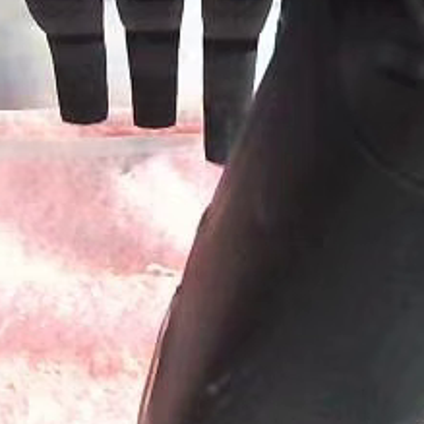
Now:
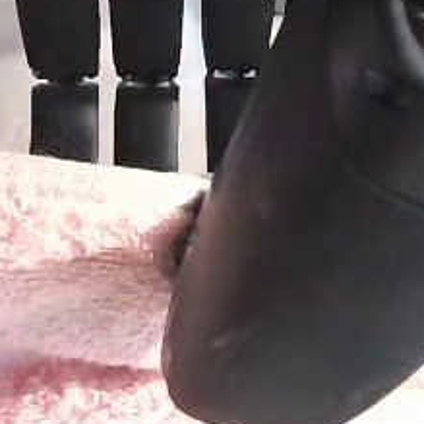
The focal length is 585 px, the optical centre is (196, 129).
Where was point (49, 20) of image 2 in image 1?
on the gripper
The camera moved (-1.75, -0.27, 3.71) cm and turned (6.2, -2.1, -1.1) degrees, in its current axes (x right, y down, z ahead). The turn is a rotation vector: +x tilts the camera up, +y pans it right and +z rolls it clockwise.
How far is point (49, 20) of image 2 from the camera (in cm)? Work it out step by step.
In image 1: it moves with the camera, so can't triangulate
Depth by eye ≈ 5.2 cm
